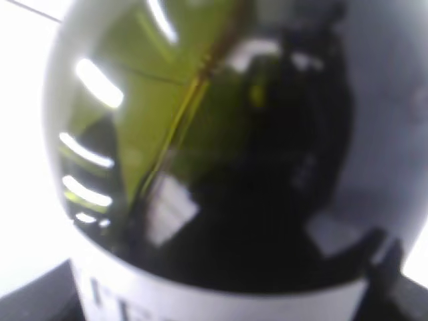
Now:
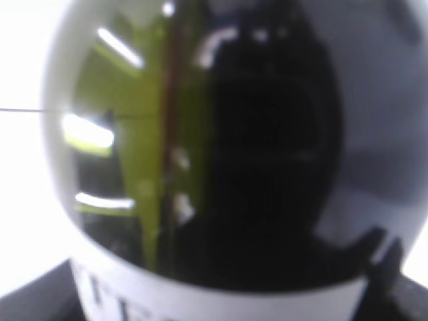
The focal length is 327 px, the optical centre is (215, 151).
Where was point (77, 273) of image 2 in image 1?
on the gripper
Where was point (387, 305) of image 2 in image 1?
on the gripper
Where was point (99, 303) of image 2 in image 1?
on the gripper
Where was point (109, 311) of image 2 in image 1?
on the gripper
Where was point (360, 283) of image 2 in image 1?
on the gripper
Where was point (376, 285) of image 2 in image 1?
on the gripper
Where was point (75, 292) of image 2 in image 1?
on the gripper
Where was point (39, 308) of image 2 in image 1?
on the gripper
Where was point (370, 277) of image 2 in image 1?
on the gripper
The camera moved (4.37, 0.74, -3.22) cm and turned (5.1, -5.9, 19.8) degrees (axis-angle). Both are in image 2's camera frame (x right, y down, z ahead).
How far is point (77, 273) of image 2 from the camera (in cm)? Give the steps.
Same point in image 1: it moves with the camera, so can't triangulate
Estimated depth ≈ 8.2 cm
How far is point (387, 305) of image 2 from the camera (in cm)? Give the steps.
Same point in image 1: it moves with the camera, so can't triangulate
Estimated depth ≈ 6.5 cm
